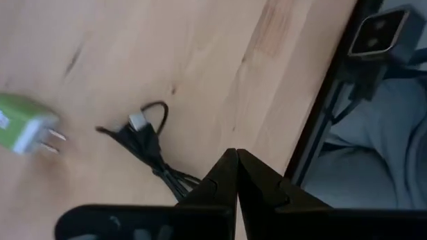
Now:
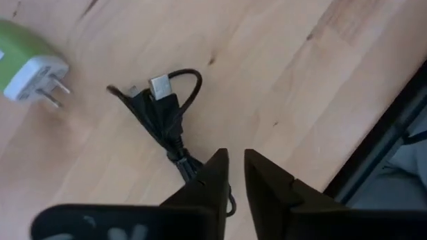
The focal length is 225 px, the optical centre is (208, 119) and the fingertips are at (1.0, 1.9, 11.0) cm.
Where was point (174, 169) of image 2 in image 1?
[161, 182]
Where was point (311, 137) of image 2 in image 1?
[264, 133]
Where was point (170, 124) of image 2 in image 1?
[150, 146]
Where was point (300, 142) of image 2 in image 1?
[256, 139]
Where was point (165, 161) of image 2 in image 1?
[151, 177]
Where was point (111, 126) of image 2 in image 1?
[102, 159]
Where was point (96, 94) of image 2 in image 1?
[85, 135]
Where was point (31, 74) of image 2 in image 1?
[33, 130]
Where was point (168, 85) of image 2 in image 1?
[143, 117]
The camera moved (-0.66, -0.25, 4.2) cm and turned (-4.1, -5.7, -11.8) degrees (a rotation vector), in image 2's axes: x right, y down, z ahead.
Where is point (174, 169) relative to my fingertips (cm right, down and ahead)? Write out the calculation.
Same point in image 1: (161, 182)
Lens distortion: small
Without the rotation = (161, 182) rotated by (4.1, 5.7, 11.8) degrees = (175, 156)
Shift in y = 156 - 169 = -13 px
Pixels from centre = 156 - 119 = 37 px
Depth = (focal length · move down - pixels from centre · move ahead) / shift = (225 · (-0.25) - 37 · 4.2) / (-13) = (-56.25 - 155.4) / (-13) = -211.65 / (-13) = 16.3 cm
Right of the camera = (x - centre x) · depth / focal length = (174 - 208) · 16.3 / 225 = -2.5 cm
Down from the camera = (y - centre y) · depth / focal length = (169 - 119) · 16.3 / 225 = 3.6 cm
Offset = (right, down, depth) - fingertips = (-2.5, 3.6, 16.3) - (1.0, 1.9, 11.0) = (-3.5, 1.7, 5.3) cm
If I closed now, would that point be between the fingertips? no
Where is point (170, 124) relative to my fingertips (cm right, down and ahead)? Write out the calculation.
Same point in image 1: (150, 146)
Lens distortion: small
Without the rotation = (150, 146) rotated by (4.1, 5.7, 11.8) degrees = (171, 120)
Shift in y = 120 - 124 = -4 px, too small to triangulate
Depth by eye ≈ 13.5 cm
Right of the camera = (x - centre x) · depth / focal length = (170 - 208) · 13.5 / 225 = -2.3 cm
Down from the camera = (y - centre y) · depth / focal length = (124 - 119) · 13.5 / 225 = 0.3 cm
Offset = (right, down, depth) - fingertips = (-2.3, 0.3, 13.5) - (1.0, 1.9, 11.0) = (-3.3, -1.6, 2.5) cm
If I closed now, would that point be between the fingertips? no
